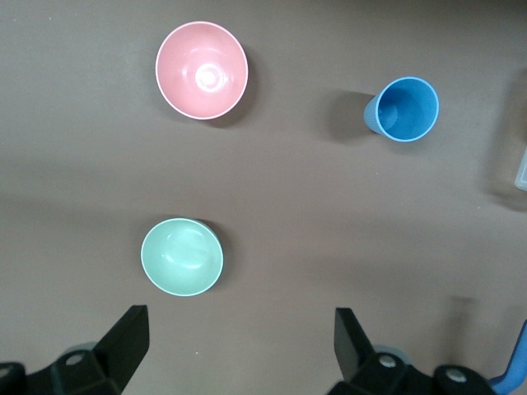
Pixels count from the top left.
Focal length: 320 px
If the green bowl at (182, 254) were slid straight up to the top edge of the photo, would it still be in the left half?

yes

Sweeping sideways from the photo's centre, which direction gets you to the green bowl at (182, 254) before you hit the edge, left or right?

left

